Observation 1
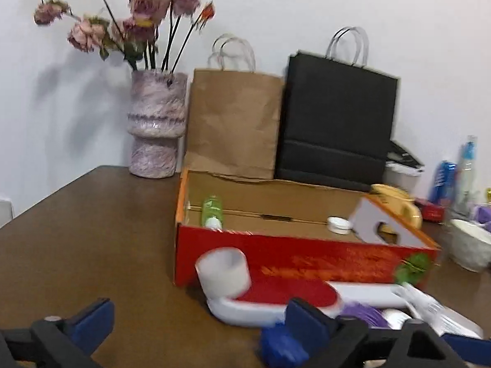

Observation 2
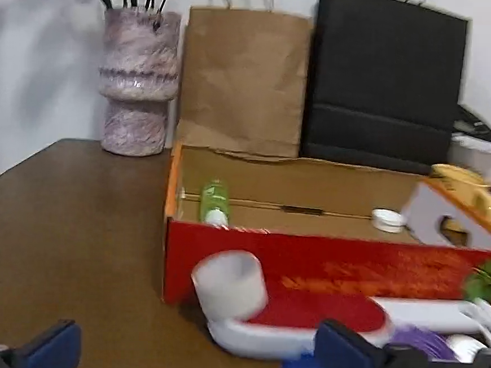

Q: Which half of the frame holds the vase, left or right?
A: left
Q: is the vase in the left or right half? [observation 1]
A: left
